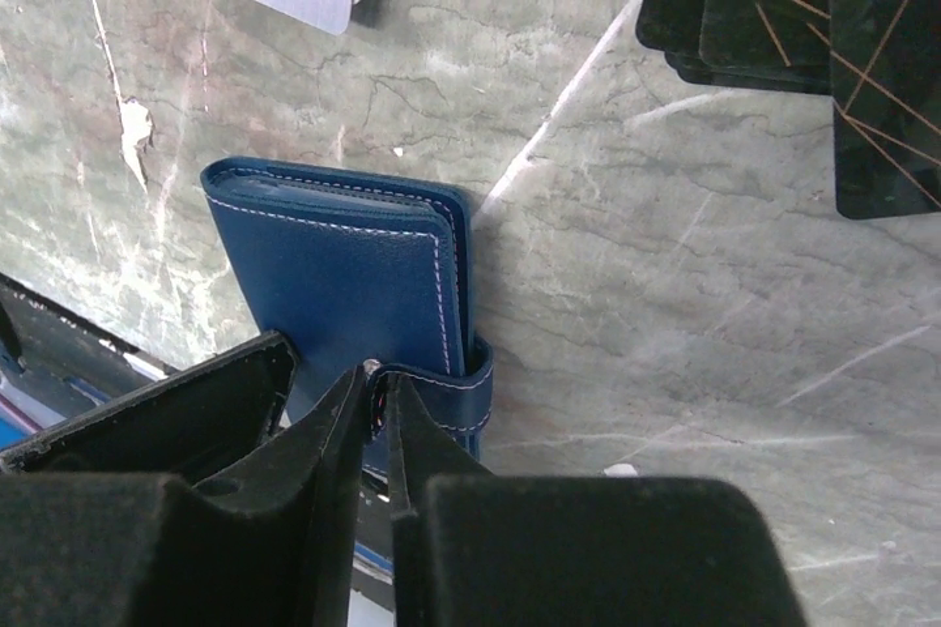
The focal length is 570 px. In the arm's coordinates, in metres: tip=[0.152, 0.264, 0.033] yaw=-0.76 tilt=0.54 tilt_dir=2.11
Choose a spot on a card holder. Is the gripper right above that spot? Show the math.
Card holder: at (346, 242)
Spot straight below the gripper: (392, 360)
Gap right in the image ≈ -0.012 m
Gap up in the image ≈ 0.036 m
Image right, in the arm's axes = (cos(yaw), sin(yaw)) = (cos(-0.76), sin(-0.76)) = (0.725, -0.689)
Image up, in the arm's axes = (-sin(yaw), cos(yaw)) = (0.689, 0.725)
Move = gap right · image right + gap up · image up = -0.012 · (0.725, -0.689) + 0.036 · (0.689, 0.725) = (0.016, 0.034) m
Goal = tip + move = (0.152, 0.264) + (0.016, 0.034) = (0.168, 0.298) m
Distance to move = √(0.016² + 0.034²) = 0.038 m
Lined up (within 0.02 m)? 0.038 ≥ 0.02, so no
